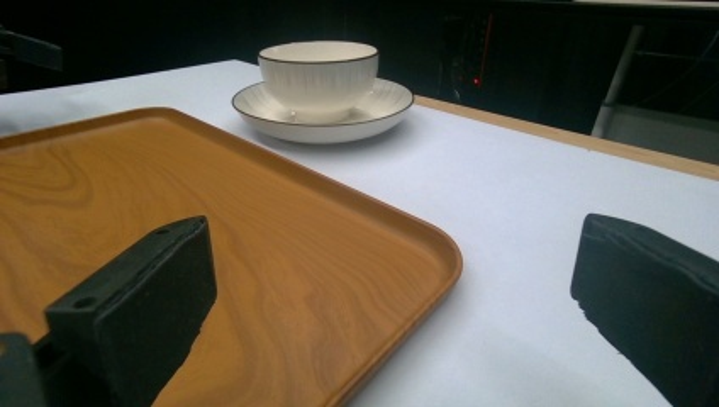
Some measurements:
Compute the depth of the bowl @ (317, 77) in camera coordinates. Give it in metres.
0.316 metres.
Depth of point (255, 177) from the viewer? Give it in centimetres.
28.1 centimetres.
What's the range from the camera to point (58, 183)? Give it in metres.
0.266 metres.
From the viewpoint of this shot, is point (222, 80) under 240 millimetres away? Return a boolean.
False
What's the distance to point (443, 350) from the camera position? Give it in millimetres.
156 millimetres.
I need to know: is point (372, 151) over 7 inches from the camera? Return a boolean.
True
